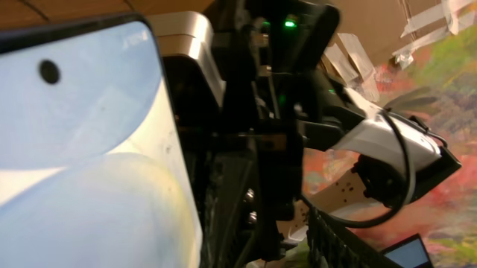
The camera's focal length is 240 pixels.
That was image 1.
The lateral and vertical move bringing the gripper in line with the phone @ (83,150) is three centimetres left and five centimetres up.
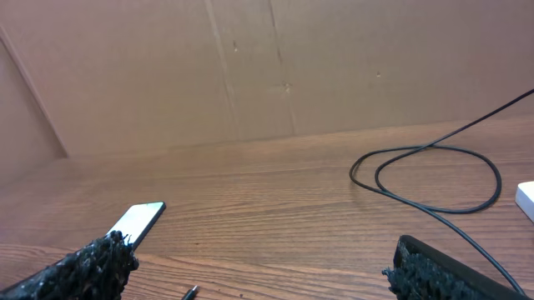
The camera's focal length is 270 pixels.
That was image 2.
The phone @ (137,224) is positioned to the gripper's left.
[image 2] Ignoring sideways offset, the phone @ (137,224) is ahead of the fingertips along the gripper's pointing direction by twenty-nine centimetres.
